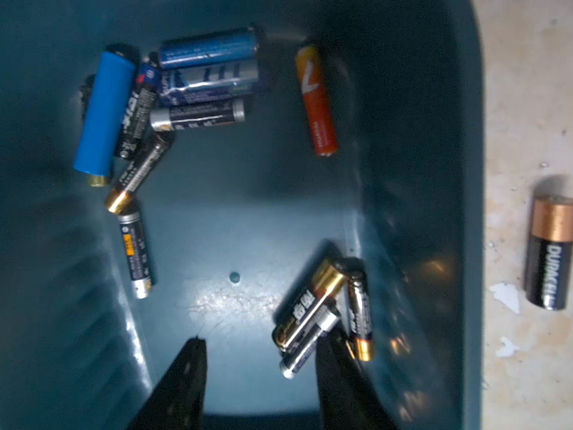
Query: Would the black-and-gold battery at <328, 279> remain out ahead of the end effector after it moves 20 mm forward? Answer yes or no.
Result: yes
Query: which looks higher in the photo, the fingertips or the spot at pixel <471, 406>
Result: the fingertips
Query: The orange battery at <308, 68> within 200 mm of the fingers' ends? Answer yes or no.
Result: yes
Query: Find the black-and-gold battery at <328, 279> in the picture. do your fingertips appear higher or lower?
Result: lower
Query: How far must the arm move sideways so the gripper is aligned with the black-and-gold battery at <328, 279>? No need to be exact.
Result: right 36 mm
